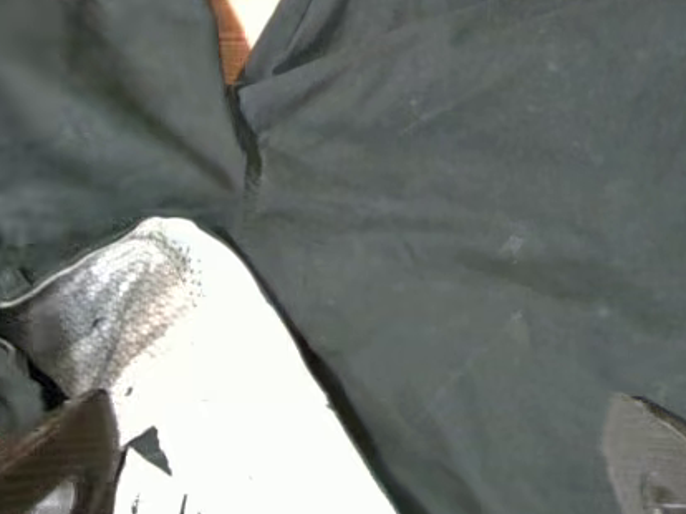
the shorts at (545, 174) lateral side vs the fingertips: right
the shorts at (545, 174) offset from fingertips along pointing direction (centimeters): 18.3
